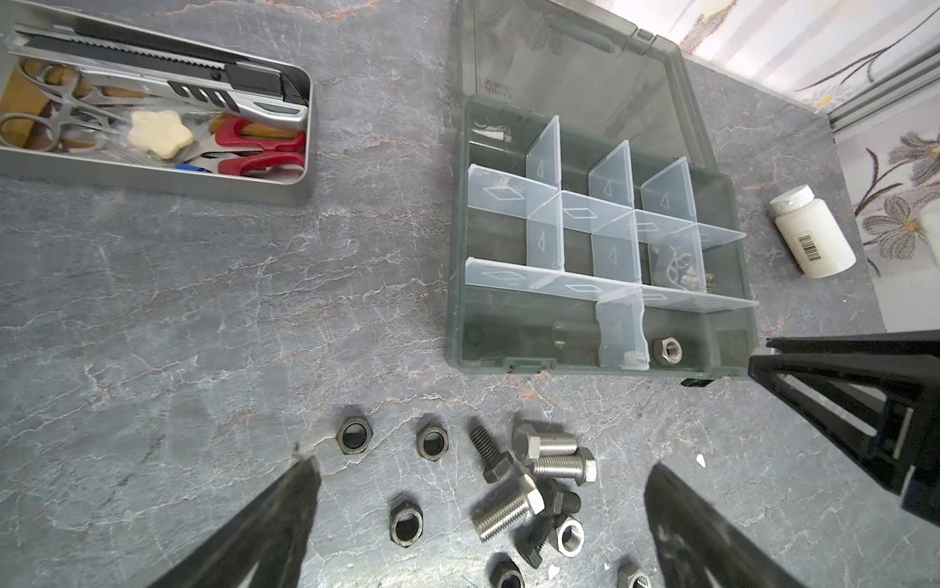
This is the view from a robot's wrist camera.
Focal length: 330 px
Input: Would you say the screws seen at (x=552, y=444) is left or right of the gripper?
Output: The screws seen at (x=552, y=444) is positioned to the gripper's right.
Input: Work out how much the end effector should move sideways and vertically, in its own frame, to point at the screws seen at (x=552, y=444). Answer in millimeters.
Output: The alignment correction needed for the screws seen at (x=552, y=444) in the gripper's frame is 57 mm to the right and 123 mm down.
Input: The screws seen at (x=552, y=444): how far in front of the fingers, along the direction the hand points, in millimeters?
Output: Projected onto the approach axis, the distance from the fingertips to the screws seen at (x=552, y=444) comes to 112 mm.
